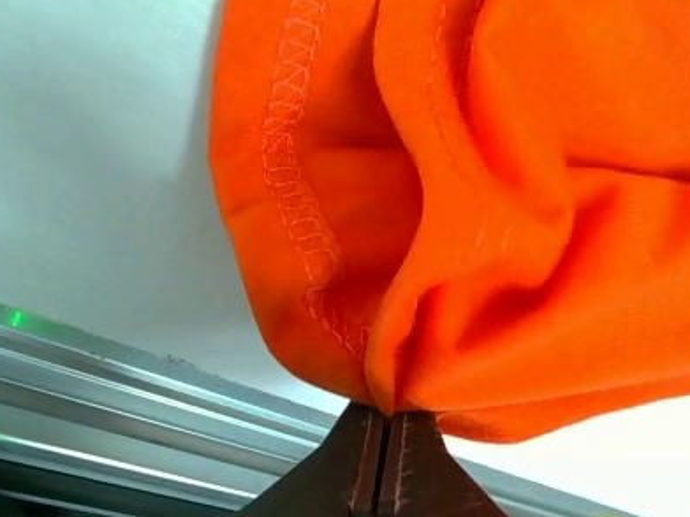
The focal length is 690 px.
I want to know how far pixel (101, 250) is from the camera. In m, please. 0.156 metres
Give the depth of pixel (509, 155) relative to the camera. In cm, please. 14.1 centimetres
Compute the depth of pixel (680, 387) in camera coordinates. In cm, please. 18.0 centimetres
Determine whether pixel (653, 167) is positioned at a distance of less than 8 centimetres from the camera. no
